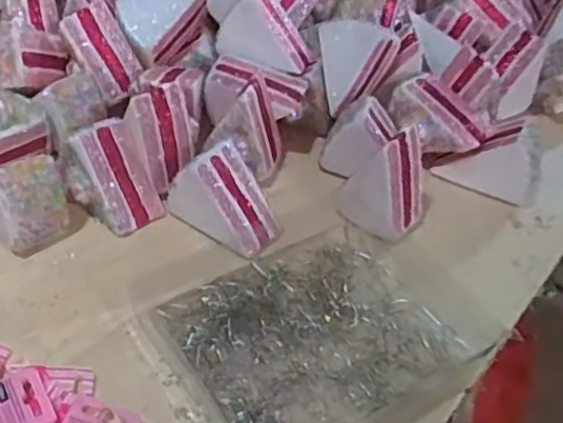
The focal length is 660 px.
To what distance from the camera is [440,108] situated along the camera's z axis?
666 millimetres

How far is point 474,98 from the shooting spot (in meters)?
0.693

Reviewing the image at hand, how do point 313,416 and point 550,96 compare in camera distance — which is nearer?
point 313,416

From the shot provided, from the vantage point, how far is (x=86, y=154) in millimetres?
534

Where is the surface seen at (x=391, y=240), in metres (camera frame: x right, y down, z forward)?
(0.096, 0.026, 0.590)

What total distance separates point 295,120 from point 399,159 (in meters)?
0.166

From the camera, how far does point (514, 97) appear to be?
824 millimetres

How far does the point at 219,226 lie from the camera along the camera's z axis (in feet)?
1.790

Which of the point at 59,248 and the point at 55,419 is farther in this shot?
the point at 59,248

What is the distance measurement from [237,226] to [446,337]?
0.188 m

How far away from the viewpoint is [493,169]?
0.666 meters

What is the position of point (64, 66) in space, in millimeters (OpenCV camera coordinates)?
(-218, -145, 654)

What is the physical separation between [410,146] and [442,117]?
106mm

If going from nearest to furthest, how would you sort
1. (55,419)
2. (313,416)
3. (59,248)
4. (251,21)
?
(55,419) → (313,416) → (59,248) → (251,21)

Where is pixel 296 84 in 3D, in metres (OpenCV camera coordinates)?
(0.014, -0.122, 0.649)

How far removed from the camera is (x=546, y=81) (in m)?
0.830

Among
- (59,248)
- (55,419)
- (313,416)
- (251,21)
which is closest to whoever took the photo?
(55,419)

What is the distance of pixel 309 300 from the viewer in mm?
527

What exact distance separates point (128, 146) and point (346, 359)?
0.249 meters

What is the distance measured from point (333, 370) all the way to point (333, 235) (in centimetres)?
14.6

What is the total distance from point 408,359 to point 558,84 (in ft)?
1.589

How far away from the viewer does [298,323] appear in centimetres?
50.9
